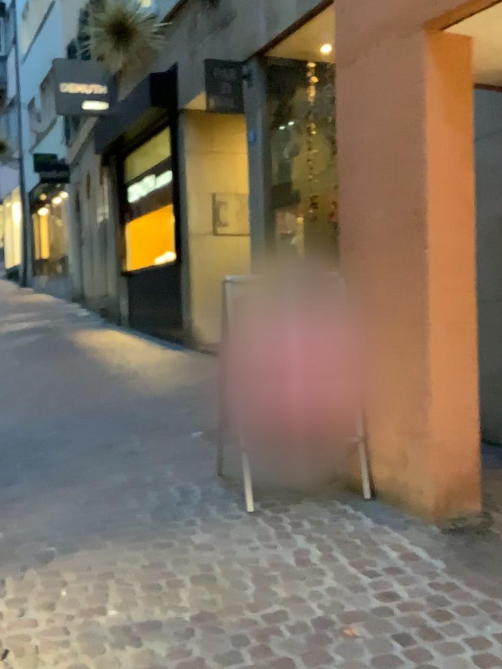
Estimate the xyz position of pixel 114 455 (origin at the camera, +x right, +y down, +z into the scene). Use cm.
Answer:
(-79, 70, 500)

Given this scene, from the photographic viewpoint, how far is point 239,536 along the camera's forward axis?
148 inches

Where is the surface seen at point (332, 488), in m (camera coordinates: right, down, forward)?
(0.42, 0.79, 4.42)

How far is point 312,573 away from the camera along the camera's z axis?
335 centimetres

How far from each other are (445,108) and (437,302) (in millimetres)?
871

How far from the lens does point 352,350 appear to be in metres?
4.31

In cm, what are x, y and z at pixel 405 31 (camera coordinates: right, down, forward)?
(69, -136, 388)

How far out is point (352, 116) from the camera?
4.28 m

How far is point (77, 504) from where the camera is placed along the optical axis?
13.9ft

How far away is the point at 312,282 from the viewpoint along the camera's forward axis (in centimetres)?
442

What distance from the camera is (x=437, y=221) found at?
3.90 meters

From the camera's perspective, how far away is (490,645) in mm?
2727

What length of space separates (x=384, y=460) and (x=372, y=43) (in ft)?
6.49

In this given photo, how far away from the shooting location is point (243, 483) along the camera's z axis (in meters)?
4.21

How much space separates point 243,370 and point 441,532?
1235 millimetres
